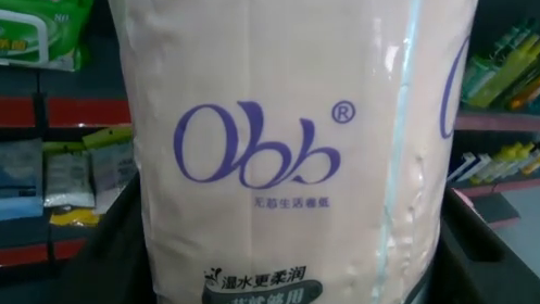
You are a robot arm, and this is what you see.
For this image, determine the depth of pixel [490, 105]. In centimetres, please. Number only.
102.9
What is the distance between the camera and pixel [524, 124]? In centimetres, please. Number only.
110.5
Could you estimate how far pixel [488, 27] is from the camera? In centimetres, please. Number only.
122.6
Estimate the distance from the camera to pixel [34, 156]. In centimetres, please. Number only.
78.1
Need depth of pixel [90, 113] from the camera. In centimetres, please. Number only.
47.9
